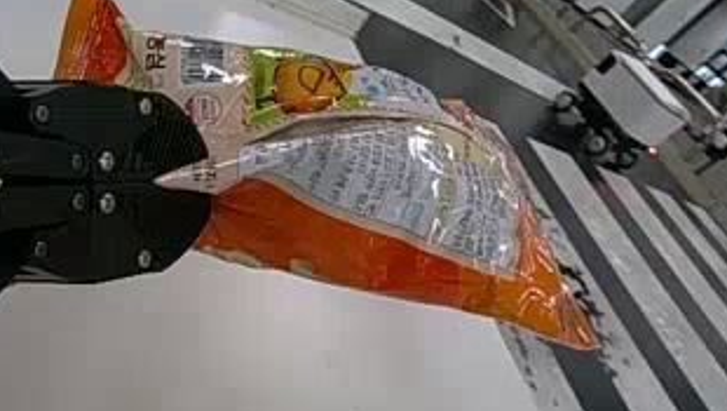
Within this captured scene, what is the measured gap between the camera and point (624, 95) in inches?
153.56

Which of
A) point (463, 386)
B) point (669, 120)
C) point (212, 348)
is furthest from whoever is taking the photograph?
point (669, 120)

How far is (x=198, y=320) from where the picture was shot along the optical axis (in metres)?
0.33

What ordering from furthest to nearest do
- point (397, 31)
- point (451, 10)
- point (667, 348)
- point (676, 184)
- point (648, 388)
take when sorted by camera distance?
point (676, 184) > point (451, 10) > point (397, 31) > point (667, 348) > point (648, 388)

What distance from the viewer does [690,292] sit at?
339.2 centimetres

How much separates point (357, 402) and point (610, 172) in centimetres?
433.7

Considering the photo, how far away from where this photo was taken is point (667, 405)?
2.23m

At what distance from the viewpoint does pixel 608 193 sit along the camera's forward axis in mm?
3712

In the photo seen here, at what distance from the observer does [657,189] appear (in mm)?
4782

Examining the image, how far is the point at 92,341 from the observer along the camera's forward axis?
28.3cm

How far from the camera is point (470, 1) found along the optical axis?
529.5cm

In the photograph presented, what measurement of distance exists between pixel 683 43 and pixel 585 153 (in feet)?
34.19

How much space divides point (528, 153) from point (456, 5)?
217.0 centimetres

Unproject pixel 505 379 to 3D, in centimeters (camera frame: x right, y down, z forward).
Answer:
(12.9, 15.7, 46.9)

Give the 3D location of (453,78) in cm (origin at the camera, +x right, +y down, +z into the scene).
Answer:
(59.8, -84.3, 333.5)

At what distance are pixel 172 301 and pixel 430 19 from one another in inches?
155.57

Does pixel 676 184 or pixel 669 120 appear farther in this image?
pixel 676 184

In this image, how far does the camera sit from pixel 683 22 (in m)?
11.82

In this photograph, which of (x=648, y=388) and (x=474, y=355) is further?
(x=648, y=388)

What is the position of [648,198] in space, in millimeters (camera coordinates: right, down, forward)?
(2457, -64, 4360)

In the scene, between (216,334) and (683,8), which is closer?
(216,334)

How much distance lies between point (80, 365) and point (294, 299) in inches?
5.92

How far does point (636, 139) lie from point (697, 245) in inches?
44.47
